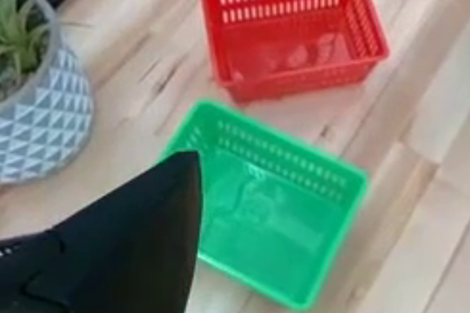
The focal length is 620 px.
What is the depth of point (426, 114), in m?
0.583
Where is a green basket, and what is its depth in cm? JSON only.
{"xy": [282, 191], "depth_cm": 53.1}
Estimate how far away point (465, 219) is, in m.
0.529
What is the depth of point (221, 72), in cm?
54.1
